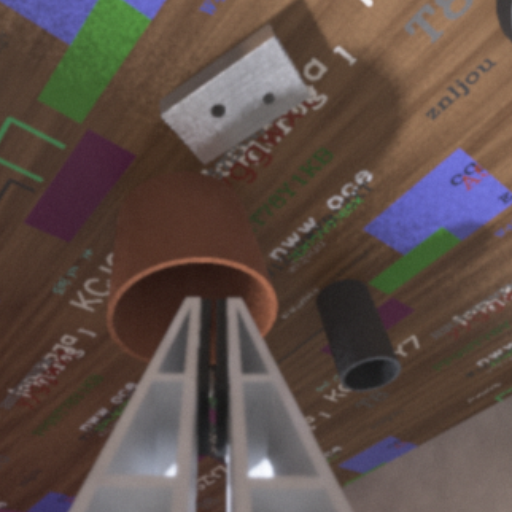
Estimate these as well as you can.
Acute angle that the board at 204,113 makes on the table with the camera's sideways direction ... 31 degrees
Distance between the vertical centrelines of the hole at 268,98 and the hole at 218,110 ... 2.8cm
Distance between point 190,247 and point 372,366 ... 20.6cm
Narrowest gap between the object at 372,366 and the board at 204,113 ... 16.4cm
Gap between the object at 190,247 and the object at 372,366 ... 8.5cm
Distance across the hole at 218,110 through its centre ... 0.8cm
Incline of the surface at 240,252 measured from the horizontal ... 87 degrees
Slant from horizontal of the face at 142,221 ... 86 degrees
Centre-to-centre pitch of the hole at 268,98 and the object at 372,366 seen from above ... 20.3cm
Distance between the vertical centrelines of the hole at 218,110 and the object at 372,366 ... 21.0cm
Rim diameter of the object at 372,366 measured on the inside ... 3.8cm
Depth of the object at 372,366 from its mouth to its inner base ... 6.9cm
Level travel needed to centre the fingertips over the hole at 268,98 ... 8.9cm
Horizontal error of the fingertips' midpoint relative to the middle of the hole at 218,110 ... 8.1cm
